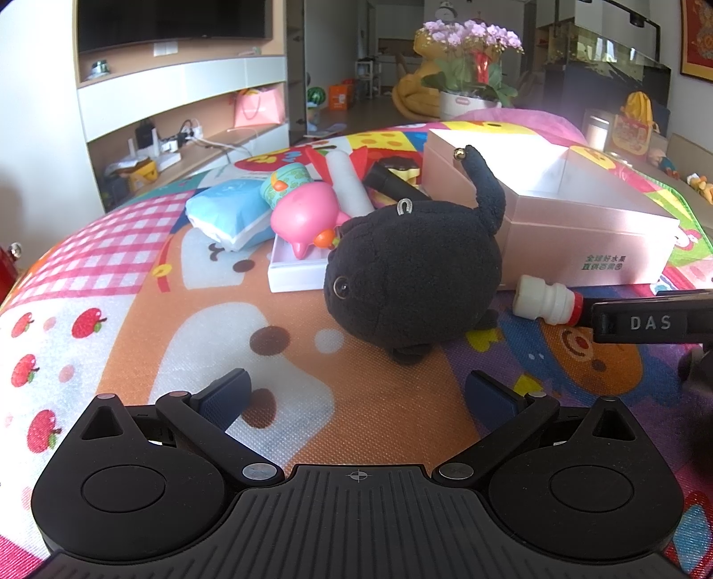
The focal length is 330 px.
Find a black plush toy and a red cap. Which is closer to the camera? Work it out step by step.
Black plush toy: pixel (412, 276), depth ≈ 14.0 cm
Red cap: pixel (575, 308), depth ≈ 17.2 cm
Comparison: 14.0 < 17.2
Closer: black plush toy
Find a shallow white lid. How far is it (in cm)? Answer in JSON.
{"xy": [297, 270], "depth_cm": 20.4}
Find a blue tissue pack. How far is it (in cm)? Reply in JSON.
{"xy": [230, 212], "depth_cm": 23.0}
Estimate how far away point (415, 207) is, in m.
0.149
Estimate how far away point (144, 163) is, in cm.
112.4
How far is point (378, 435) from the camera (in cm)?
13.6
